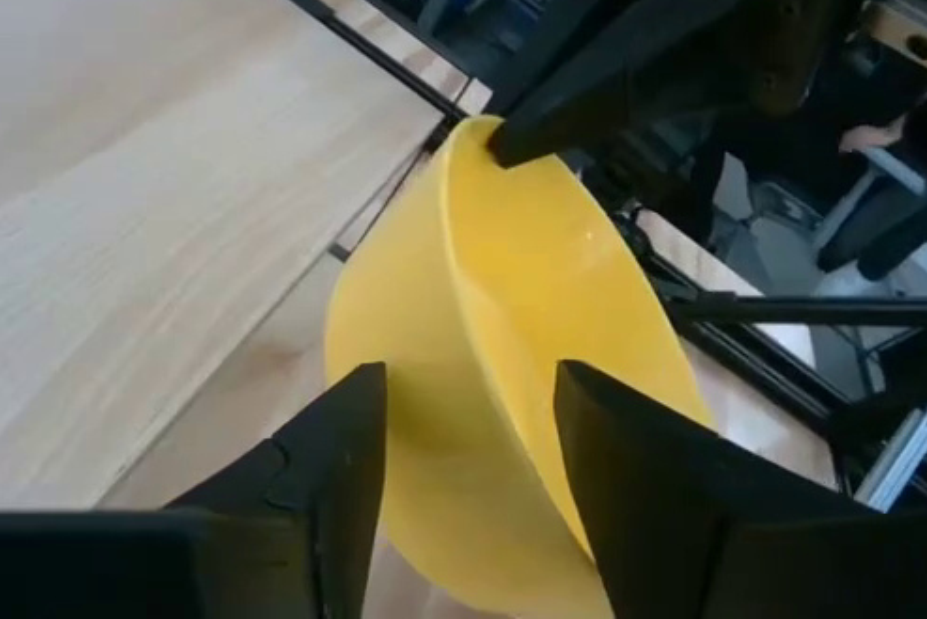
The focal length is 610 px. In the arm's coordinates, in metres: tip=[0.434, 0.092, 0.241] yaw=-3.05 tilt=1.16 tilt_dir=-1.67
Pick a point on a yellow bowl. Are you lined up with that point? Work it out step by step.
Yellow bowl: at (495, 286)
Spot straight below the gripper: (478, 393)
Gap right in the image ≈ 0.032 m
Gap up in the image ≈ 0.076 m
Image right, in the arm's axes = (cos(yaw), sin(yaw)) = (cos(-3.05), sin(-3.05)) = (-0.996, -0.091)
Image up, in the arm's axes = (-sin(yaw), cos(yaw)) = (0.091, -0.996)
Move = gap right * image right + gap up * image up = 0.032 * (-0.996, -0.091) + 0.076 * (0.091, -0.996) = (-0.025, -0.079) m
Goal = tip + move = (0.434, 0.092) + (-0.025, -0.079) = (0.409, 0.013) m
Distance to move = sqrt((-0.025)^2 + (-0.079)^2) = 0.083 m
Lined up (within 0.02 m)? 0.083 >= 0.02, so no
